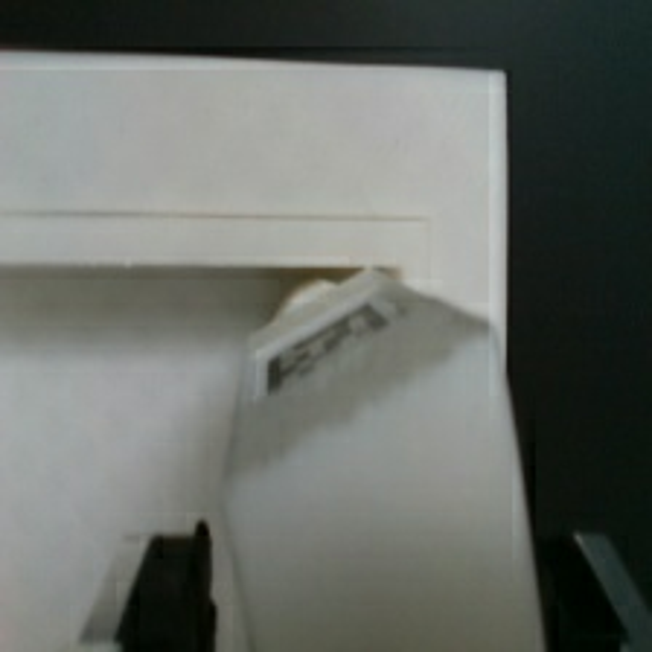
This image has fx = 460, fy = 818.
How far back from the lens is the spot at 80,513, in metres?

Close to 0.130 metres.

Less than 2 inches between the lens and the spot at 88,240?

no

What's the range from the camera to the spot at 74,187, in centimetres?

Estimated at 10.1 centimetres.

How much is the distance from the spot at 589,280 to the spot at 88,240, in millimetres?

Approximately 143 millimetres.

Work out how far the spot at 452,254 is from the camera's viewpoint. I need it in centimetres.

About 11.1 centimetres from the camera.

